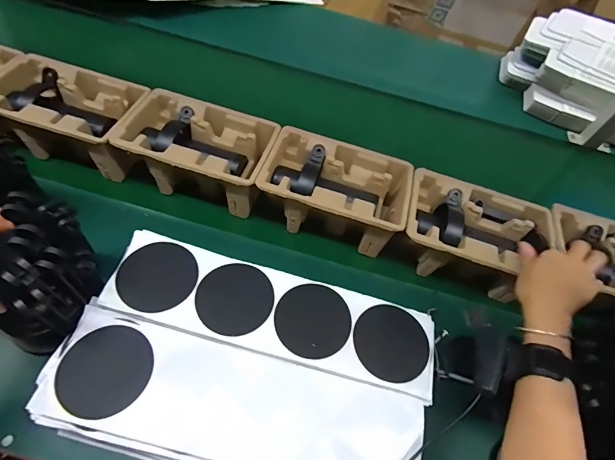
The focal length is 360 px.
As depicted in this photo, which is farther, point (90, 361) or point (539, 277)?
point (539, 277)

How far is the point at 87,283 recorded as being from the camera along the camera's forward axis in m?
0.429

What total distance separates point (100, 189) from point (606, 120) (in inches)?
41.37

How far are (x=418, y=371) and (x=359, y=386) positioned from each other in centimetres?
7.5

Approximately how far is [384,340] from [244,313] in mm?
177

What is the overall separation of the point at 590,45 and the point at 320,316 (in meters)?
0.999

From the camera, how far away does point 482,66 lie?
3.265ft

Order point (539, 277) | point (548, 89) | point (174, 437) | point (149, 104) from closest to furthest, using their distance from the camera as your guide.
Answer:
point (174, 437) → point (539, 277) → point (149, 104) → point (548, 89)

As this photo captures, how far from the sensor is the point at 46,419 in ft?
1.212

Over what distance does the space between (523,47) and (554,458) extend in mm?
1010

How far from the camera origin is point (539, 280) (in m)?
0.440

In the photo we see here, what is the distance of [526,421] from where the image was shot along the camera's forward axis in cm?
34.3

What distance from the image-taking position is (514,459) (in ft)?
1.073

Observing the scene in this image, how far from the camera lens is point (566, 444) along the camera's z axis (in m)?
0.316

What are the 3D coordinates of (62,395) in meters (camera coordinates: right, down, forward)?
(-0.256, 0.173, 0.377)

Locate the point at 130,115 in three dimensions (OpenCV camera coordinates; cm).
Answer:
(-28.0, -18.1, 57.0)

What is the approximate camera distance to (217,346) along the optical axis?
0.421 meters

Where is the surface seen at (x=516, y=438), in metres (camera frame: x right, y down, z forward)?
(0.197, 0.197, 0.340)

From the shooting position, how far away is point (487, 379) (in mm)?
398

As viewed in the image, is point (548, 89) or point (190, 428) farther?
point (548, 89)

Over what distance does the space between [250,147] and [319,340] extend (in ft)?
1.098

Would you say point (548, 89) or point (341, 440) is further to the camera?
point (548, 89)

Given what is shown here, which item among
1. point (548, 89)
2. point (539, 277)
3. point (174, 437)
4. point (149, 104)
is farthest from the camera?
point (548, 89)
